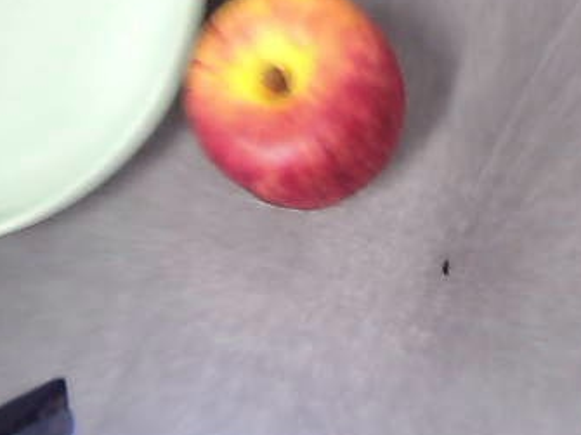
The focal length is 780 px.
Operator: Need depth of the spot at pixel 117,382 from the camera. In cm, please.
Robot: 29.6 cm
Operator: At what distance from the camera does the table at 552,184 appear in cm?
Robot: 28.2 cm
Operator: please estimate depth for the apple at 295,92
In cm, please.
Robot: 24.0 cm
